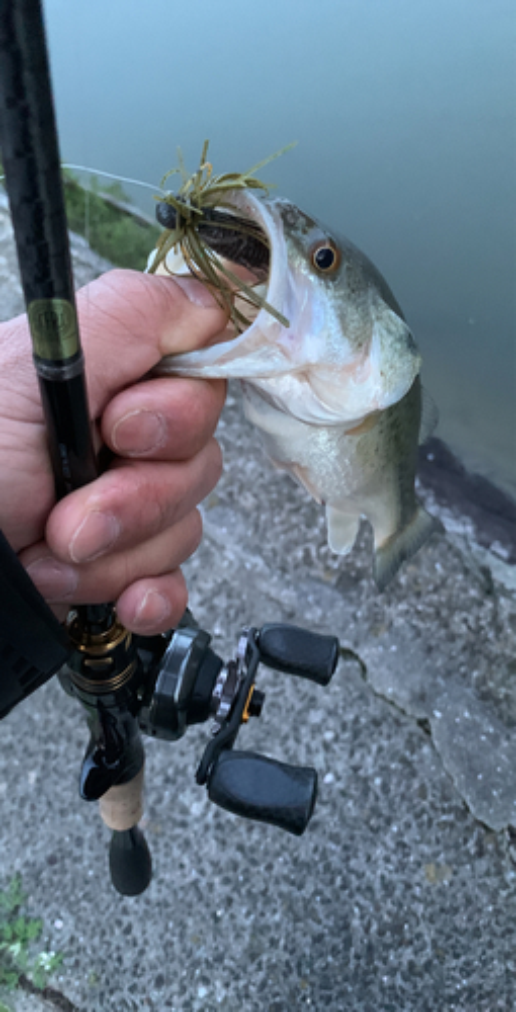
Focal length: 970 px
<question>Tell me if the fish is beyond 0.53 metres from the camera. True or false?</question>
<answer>False</answer>
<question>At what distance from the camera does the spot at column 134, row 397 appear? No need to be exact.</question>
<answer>Looks like 0.35 metres.</answer>
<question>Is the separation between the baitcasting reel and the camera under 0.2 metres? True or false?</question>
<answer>False</answer>
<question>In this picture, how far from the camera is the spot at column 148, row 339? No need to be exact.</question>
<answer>Around 0.35 metres.</answer>
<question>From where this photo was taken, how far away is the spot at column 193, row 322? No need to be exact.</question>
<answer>It's roughly 0.36 metres from the lens.</answer>
